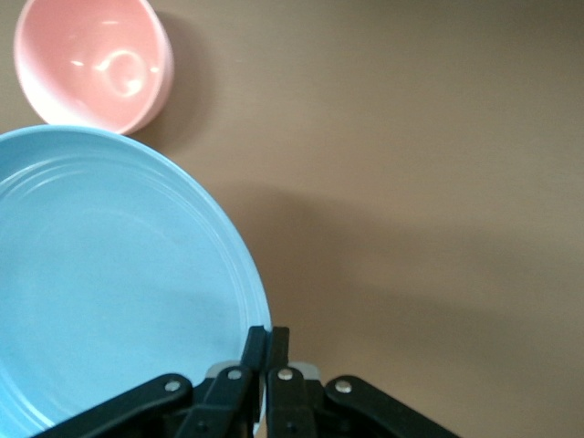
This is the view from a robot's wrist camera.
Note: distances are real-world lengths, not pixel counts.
I'm wondering how far the spot at pixel (309, 183) is from the spot at pixel (240, 104). Tell me briefly. -> Straight line: 9.9 centimeters.
How much distance separates the camera from the spot at pixel (538, 30)? Tell me briefly. -> 28.9 centimeters, roughly.
For this image, determine the depth of the spot at pixel (92, 254). Tell me briefly. -> Estimated at 18.9 centimeters.
How far into the scene is the spot at pixel (314, 80), counting from the camera? Tell me briefly. -> About 31.9 centimeters.
Which object has the greater depth, the spot at pixel (32, 305) or the spot at pixel (240, 104)? Tell me briefly. -> The spot at pixel (240, 104) sits farther back.
How much distance lies between the spot at pixel (32, 305) and the spot at pixel (512, 268), point to point? Tell me briefly. -> Somewhere around 36.7 centimeters.
Give me the depth of the spot at pixel (512, 268). Tell me briefly. -> 31.8 centimeters, roughly.
Could you estimate how far the spot at pixel (309, 183) is from the camera? Tell me briefly. -> It's about 33.1 centimeters away.
